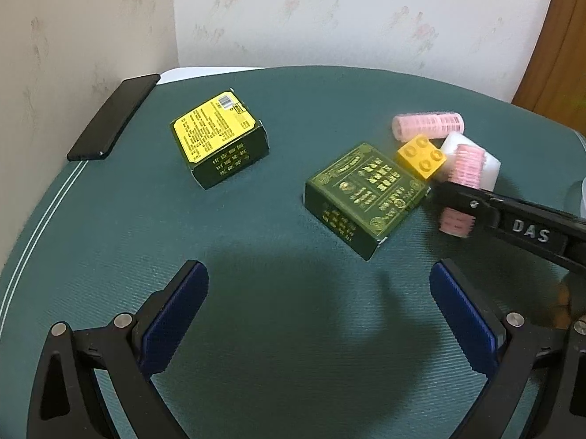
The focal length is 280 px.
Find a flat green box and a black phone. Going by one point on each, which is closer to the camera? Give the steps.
Flat green box: pixel (366, 197), depth ≈ 17.6 cm
Black phone: pixel (114, 116), depth ≈ 25.5 cm
Compare the depths: 17.6 < 25.5
Closer to the camera: flat green box
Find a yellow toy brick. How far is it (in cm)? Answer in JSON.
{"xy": [422, 156], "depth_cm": 20.0}
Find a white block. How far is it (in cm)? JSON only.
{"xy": [491, 162], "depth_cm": 21.5}
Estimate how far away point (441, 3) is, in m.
0.421
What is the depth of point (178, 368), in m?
0.122
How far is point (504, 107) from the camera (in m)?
0.310
